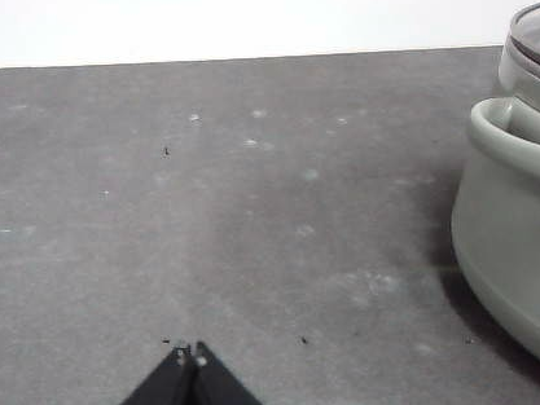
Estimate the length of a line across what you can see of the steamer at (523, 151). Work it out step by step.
Real size: about 17.2 cm
Opposite edges: (523, 9), (523, 346)
Size in pixels = 346 - 9 = 337 px
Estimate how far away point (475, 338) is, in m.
0.303
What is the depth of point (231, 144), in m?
0.524
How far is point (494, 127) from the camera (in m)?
0.225
